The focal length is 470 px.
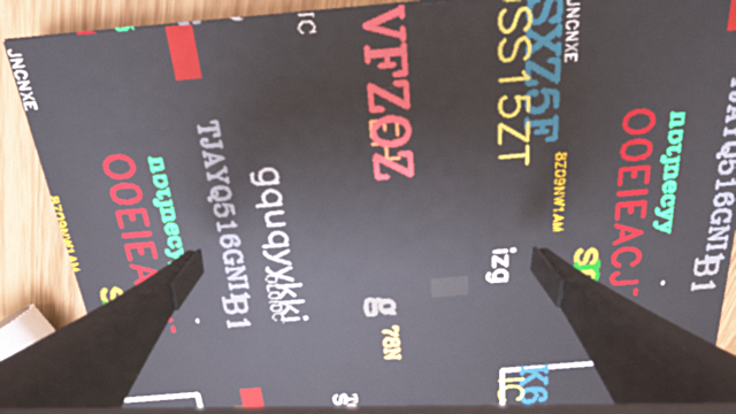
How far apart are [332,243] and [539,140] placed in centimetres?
8.2

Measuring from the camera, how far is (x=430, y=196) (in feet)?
0.561

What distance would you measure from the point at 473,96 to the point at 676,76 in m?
0.068

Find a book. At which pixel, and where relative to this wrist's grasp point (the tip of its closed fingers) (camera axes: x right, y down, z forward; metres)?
(392,189), offset (0.009, -0.024, 0.012)

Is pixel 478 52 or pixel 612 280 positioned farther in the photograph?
pixel 612 280

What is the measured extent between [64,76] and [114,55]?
19mm

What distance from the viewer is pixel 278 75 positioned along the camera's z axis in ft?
0.516

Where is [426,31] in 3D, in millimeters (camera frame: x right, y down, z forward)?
(19, -57, 153)

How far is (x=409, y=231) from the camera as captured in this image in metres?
0.175

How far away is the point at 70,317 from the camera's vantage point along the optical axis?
0.681 ft

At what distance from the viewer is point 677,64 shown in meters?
0.158

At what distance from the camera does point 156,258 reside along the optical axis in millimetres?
177

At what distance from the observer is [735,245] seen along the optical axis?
0.200 metres

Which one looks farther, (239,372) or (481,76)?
(239,372)

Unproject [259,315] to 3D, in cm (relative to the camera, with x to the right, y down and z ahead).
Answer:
(-4.3, 4.3, 18.5)

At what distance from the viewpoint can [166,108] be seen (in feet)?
0.526

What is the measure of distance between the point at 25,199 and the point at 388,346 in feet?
0.516
